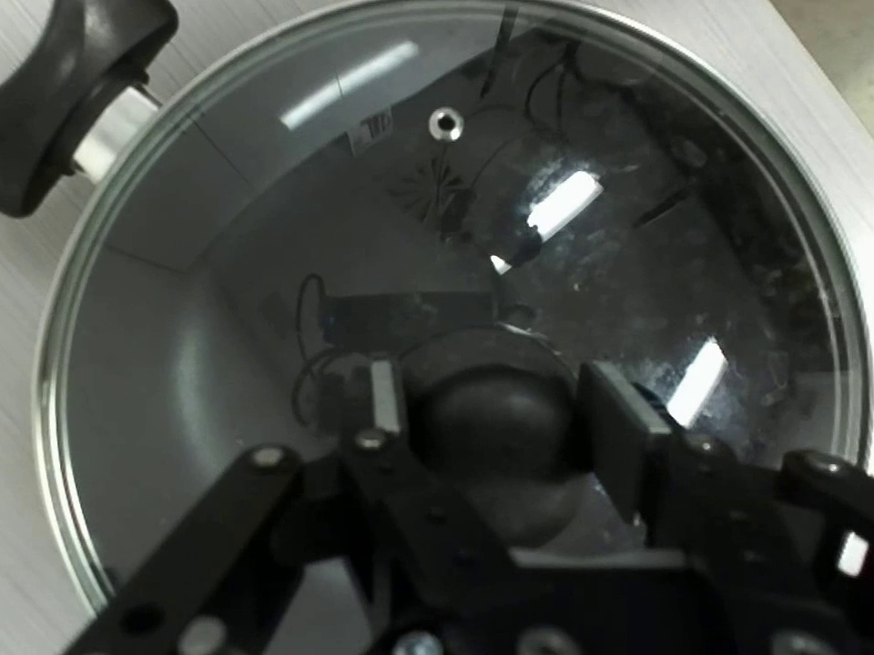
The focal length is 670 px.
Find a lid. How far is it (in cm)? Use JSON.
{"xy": [456, 185], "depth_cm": 20.4}
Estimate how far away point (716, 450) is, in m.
0.12
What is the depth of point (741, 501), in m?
0.10
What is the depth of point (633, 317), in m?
0.21
